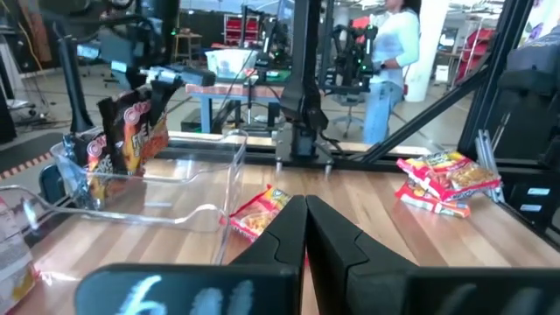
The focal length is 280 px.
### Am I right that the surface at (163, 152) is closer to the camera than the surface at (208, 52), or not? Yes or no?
yes

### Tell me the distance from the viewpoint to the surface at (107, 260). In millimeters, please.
About 346 mm.

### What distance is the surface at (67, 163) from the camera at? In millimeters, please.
Approximately 382 mm.

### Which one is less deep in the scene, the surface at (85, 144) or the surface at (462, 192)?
The surface at (85, 144).

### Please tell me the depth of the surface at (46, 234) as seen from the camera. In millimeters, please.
Roughly 379 mm.

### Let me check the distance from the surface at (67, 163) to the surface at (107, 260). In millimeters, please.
About 146 mm apart.

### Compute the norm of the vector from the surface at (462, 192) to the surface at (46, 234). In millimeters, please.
Best guess: 622 mm.

